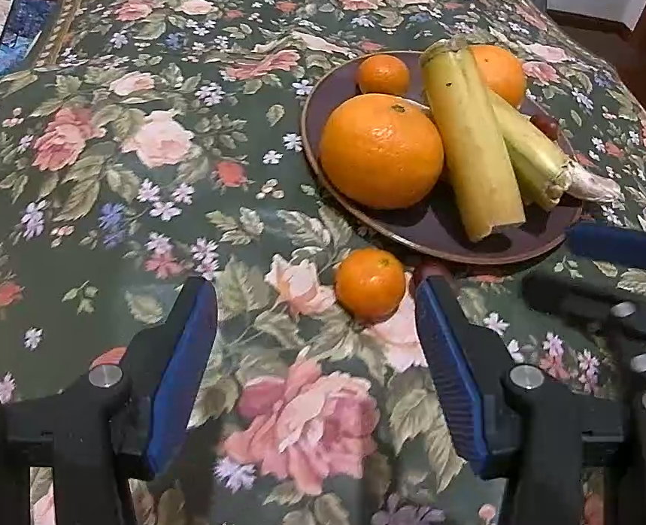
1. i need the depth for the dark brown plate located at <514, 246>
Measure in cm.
24.8 cm
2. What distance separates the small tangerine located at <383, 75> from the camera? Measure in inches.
11.5 in
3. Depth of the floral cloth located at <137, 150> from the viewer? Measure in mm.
247 mm
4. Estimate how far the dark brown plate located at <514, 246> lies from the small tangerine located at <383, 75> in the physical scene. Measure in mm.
142 mm
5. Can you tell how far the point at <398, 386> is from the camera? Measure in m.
0.198 m
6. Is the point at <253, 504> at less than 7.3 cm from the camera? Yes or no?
No
